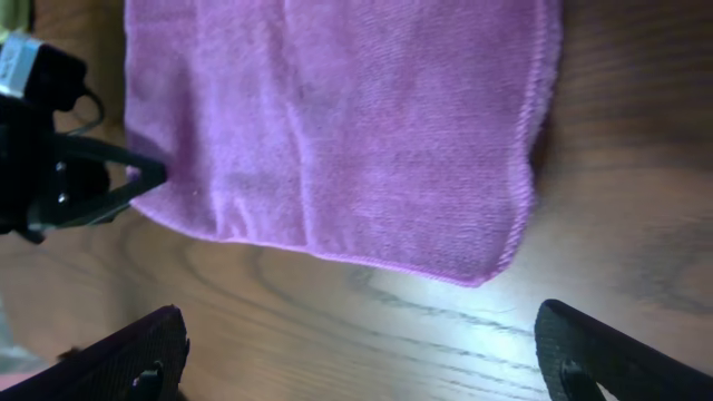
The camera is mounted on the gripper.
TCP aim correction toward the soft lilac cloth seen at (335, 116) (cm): 1.1 left, then 2.8 up
